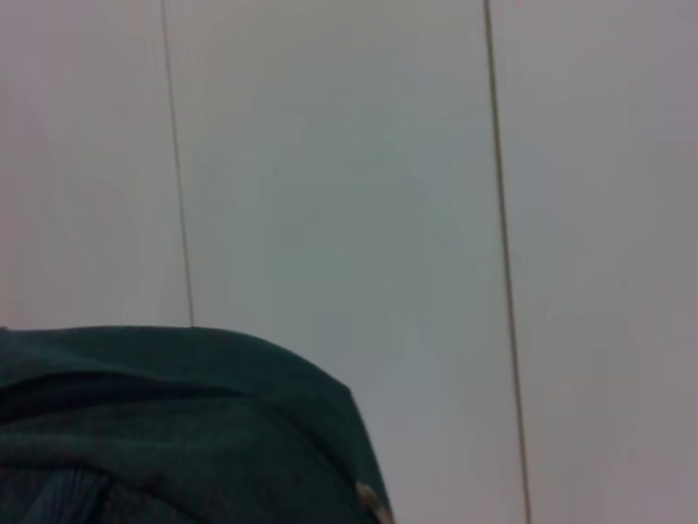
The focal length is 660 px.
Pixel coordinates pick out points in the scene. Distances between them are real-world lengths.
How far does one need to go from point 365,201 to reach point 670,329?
0.270 metres

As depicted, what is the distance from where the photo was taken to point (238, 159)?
687 mm

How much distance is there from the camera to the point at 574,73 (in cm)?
48.7

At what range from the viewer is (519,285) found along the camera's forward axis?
0.525 metres

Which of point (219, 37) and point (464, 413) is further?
point (219, 37)

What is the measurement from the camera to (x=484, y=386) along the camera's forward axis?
549 mm

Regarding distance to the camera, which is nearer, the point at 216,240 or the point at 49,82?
the point at 216,240

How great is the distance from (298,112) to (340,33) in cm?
8.4

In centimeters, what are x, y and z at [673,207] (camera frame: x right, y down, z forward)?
(21.8, -3.9, 45.8)

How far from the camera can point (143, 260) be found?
0.793 meters

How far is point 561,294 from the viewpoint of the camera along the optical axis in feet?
1.664

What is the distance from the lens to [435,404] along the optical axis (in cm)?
57.7

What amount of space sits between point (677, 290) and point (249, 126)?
425mm

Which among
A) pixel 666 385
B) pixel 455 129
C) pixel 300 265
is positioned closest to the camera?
pixel 666 385

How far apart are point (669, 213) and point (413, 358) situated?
0.239m

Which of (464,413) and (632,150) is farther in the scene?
(464,413)

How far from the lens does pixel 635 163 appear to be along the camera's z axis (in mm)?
470

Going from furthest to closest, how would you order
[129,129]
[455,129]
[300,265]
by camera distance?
[129,129]
[300,265]
[455,129]

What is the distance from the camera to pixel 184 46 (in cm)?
72.1

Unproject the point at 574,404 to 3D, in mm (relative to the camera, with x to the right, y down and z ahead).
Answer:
(166, 107, 508)

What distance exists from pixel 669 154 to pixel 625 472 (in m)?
0.231

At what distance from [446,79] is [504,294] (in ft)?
0.596

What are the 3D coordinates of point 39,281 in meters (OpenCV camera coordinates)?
(-0.448, 0.023, 0.942)
